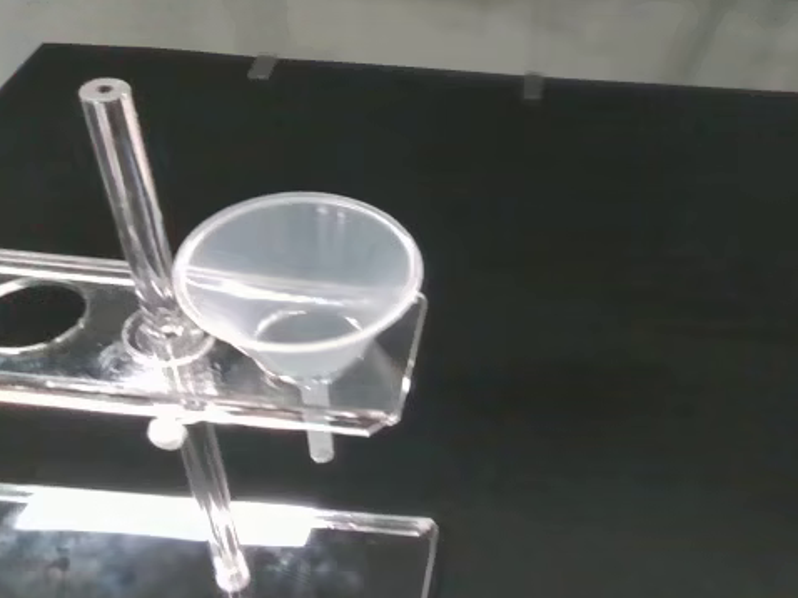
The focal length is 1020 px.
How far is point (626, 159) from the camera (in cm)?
83.8
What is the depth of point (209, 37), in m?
1.198
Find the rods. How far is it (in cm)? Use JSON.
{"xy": [127, 181], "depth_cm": 37.1}
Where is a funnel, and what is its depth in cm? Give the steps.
Pixel: (303, 283)
Edge pixels: (228, 344), (366, 205)
Size in the image = sqrt((366 - 228)^2 + (344 - 205)^2) = 196 px
Real size: about 7.6 cm
Distance = focal length * real size / size in the image = 1020 * 7.6 / 196 = 39.6 cm
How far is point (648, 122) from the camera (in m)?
0.882
